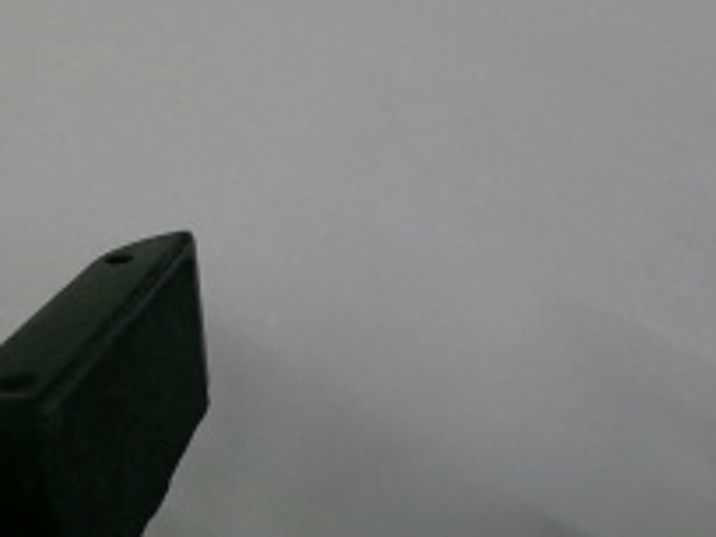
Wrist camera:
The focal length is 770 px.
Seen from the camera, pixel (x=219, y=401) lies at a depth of 5.2 in.
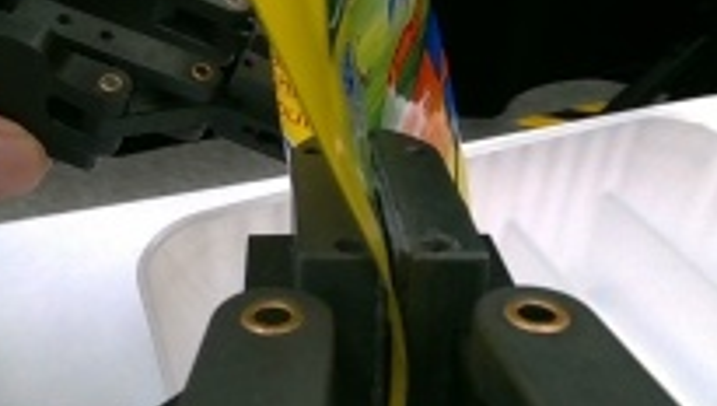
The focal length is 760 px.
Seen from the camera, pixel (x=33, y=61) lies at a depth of 6.1 in.
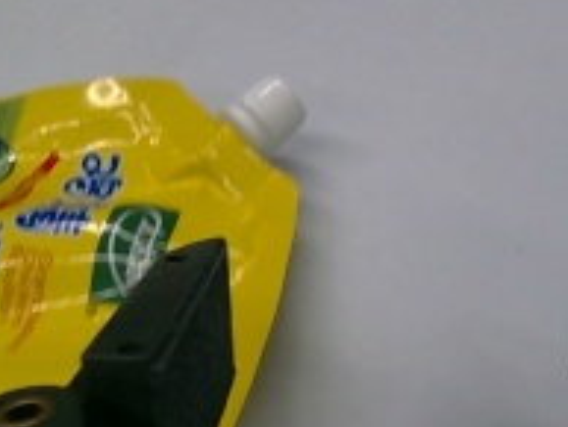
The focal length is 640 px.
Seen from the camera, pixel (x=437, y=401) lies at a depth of 6.4 in.
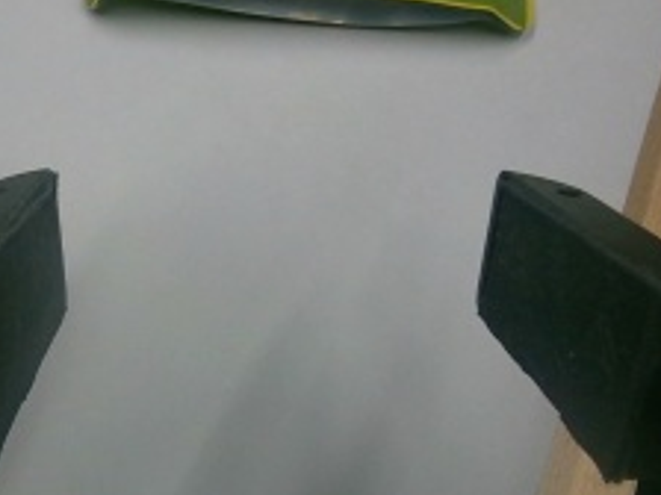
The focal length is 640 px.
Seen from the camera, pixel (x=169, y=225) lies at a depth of 6.5 in.
